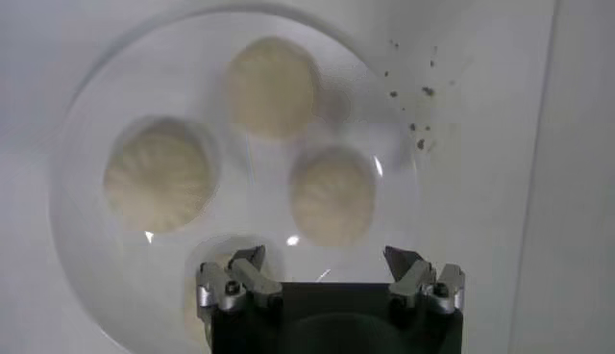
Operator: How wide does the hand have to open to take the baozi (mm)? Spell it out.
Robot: eighty-seven millimetres
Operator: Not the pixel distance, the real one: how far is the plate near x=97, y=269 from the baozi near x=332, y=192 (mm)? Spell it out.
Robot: two hundred nineteen millimetres
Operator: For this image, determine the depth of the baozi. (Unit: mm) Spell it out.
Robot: three hundred thirteen millimetres
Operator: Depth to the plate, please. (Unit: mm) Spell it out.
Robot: two hundred sixty-nine millimetres
